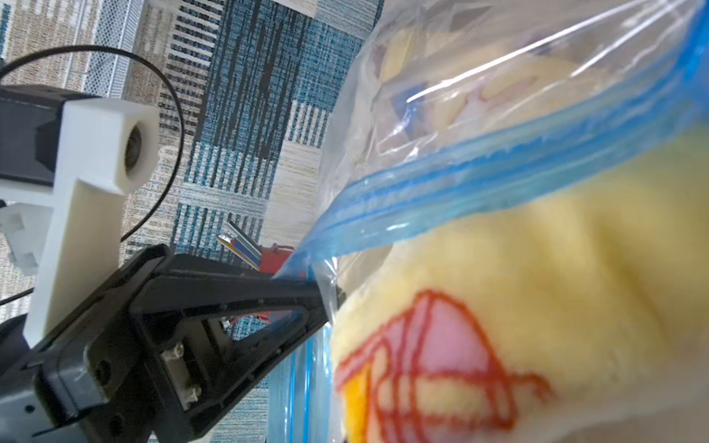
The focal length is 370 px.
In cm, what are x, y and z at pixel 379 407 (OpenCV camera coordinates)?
(0.6, 3.6, 8.2)

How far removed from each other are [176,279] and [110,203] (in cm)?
4.2

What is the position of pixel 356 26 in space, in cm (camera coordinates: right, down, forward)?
(0.5, -34.6, 67.7)

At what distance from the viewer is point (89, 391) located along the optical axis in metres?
0.142

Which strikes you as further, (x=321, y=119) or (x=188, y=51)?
(x=321, y=119)

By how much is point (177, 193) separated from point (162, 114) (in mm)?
125

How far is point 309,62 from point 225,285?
57.7 cm

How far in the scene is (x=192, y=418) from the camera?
18.0 centimetres

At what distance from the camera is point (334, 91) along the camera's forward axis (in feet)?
2.291

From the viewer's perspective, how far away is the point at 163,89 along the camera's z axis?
616mm

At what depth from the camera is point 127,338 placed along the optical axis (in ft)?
0.527

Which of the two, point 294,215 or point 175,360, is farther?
point 294,215

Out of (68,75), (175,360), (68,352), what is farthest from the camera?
(68,75)

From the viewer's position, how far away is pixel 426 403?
0.080 m

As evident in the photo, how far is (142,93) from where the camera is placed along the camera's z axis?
2.000 feet

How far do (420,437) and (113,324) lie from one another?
0.432 feet

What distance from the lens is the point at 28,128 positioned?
0.145 metres

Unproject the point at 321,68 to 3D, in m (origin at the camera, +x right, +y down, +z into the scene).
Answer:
(-0.060, -0.267, 0.679)

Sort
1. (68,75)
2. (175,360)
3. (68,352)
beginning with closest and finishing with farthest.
(68,352), (175,360), (68,75)

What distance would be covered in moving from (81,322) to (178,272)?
38mm

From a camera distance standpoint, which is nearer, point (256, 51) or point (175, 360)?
point (175, 360)

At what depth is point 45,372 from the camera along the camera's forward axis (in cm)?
14.3

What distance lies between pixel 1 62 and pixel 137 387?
24.64 inches
